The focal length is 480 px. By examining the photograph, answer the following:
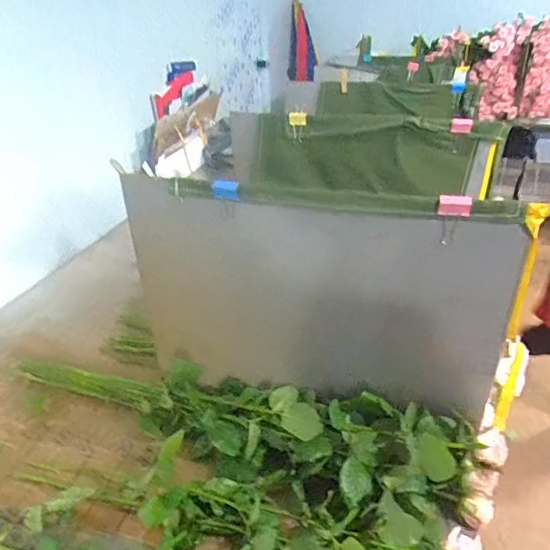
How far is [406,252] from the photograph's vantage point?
1.854 feet

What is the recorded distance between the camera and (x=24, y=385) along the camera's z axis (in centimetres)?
83.7

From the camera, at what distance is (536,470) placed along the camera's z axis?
1.530 metres

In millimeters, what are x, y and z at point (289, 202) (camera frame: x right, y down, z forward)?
(17, -83, 553)

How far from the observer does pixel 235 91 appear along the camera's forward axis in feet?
7.789

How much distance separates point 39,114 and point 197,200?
1883 millimetres

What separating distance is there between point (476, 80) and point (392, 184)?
1679 millimetres

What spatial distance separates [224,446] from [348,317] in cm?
25.5

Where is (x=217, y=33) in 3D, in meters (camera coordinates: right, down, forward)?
(-0.244, -1.027, 2.044)

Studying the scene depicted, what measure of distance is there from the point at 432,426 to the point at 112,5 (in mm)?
1822

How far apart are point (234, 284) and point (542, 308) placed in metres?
1.208

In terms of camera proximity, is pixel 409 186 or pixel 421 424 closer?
pixel 421 424

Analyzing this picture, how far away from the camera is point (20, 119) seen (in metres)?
2.117

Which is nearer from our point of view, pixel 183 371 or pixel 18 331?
pixel 183 371

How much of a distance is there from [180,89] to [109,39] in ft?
1.145

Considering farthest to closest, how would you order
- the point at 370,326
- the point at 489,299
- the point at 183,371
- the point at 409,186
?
the point at 409,186
the point at 183,371
the point at 370,326
the point at 489,299

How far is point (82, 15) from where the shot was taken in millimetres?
1860

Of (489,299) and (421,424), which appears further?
(421,424)

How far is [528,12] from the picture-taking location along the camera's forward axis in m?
2.173

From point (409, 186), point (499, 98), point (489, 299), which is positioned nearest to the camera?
point (489, 299)

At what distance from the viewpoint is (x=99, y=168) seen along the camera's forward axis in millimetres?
1606

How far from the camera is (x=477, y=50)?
2239 millimetres

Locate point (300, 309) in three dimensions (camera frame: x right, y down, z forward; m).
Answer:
(0.035, 0.047, 0.660)
